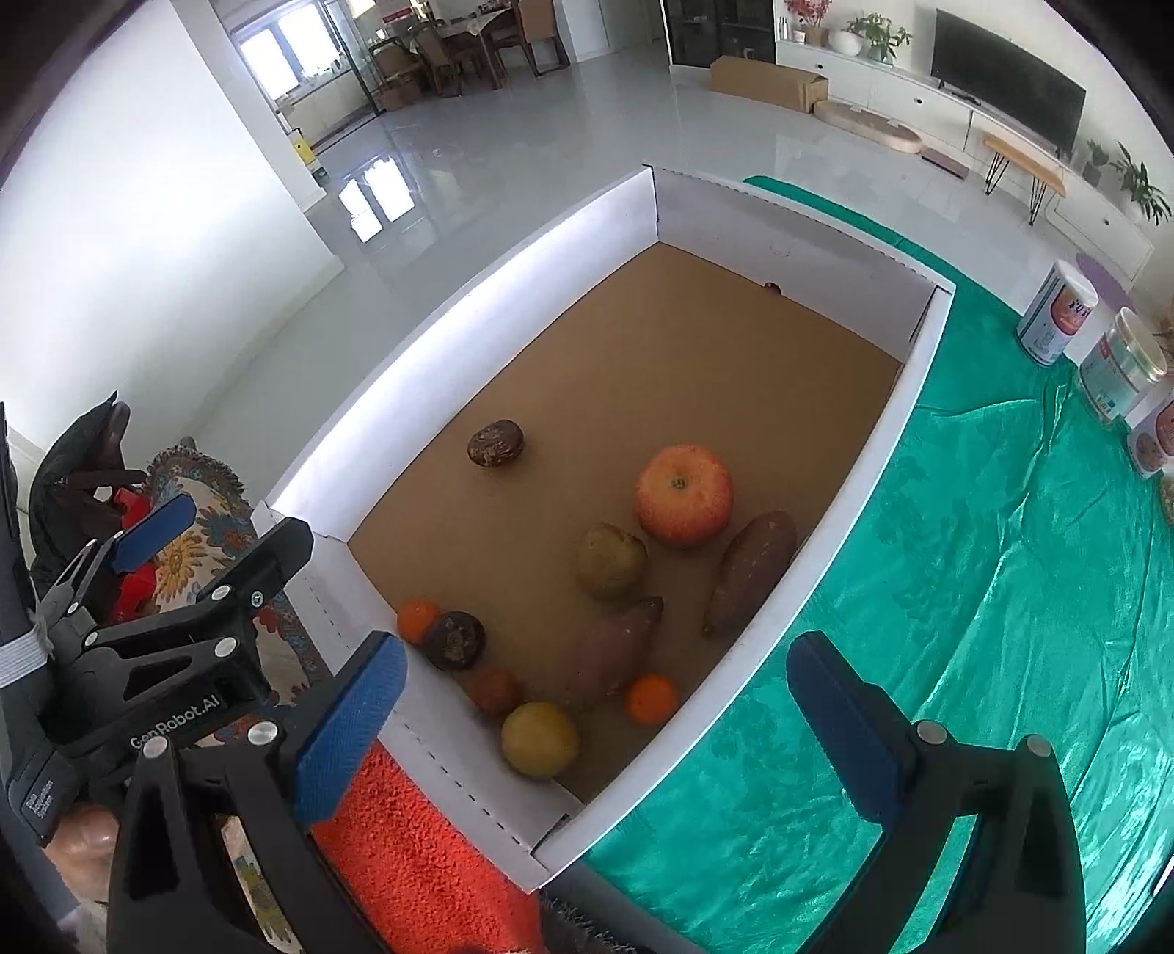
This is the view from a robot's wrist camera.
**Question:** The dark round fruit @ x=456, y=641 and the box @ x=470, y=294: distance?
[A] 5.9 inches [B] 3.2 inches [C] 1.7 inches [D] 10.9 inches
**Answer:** [D] 10.9 inches

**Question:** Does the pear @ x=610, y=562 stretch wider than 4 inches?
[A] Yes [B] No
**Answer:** [B] No

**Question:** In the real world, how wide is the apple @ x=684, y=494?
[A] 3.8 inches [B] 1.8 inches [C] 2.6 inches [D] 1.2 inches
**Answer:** [C] 2.6 inches

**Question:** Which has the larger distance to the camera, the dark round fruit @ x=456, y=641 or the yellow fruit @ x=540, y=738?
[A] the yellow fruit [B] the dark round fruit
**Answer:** [B] the dark round fruit

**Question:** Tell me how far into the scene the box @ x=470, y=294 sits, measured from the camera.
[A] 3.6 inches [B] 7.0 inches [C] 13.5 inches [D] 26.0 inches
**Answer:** [C] 13.5 inches

